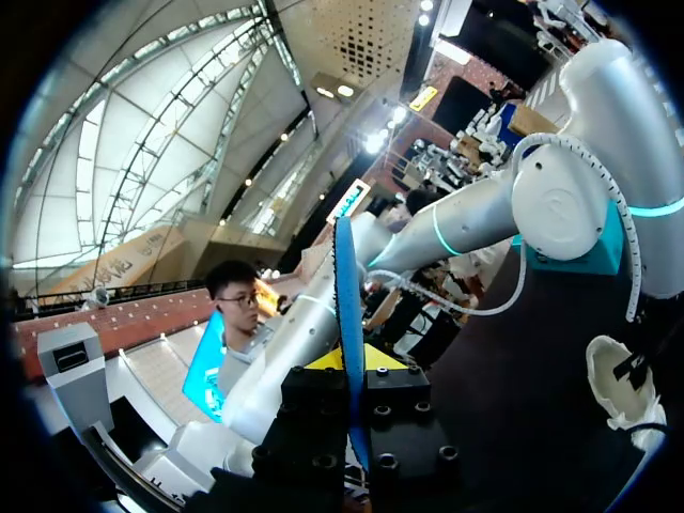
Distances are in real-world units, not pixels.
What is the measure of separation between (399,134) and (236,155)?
4.343 m

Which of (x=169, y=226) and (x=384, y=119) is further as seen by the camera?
(x=384, y=119)

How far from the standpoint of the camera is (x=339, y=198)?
6.866m

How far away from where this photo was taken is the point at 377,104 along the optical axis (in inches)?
211.33

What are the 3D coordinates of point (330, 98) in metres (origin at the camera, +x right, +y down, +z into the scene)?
(-0.770, -4.773, 5.256)

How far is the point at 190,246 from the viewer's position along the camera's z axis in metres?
4.275

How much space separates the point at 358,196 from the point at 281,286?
3.637 metres

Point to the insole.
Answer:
(348, 289)

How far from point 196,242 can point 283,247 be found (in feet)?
10.543

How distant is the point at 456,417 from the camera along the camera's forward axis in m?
0.514

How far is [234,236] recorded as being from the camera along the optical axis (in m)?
5.572

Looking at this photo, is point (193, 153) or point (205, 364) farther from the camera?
point (193, 153)

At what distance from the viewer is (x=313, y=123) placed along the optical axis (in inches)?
223.94

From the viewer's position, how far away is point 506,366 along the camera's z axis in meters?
0.488

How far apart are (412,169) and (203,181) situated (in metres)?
5.317

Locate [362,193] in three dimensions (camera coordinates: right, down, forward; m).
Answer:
(0.170, -2.108, 6.664)

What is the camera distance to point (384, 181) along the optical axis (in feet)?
20.855

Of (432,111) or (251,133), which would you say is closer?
(251,133)
